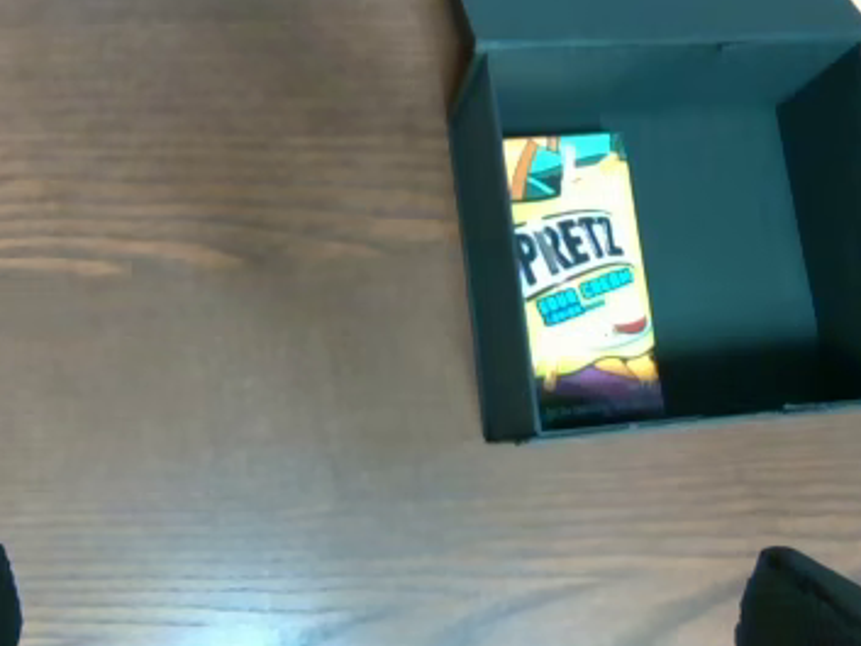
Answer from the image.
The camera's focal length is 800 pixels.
Should you shift left or right to be lined up with the box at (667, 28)?
a: left
b: right
b
How far forward is the box, measured from the fingertips along where the gripper points?
a: 333 mm
b: 94 mm
c: 50 mm
d: 177 mm
a
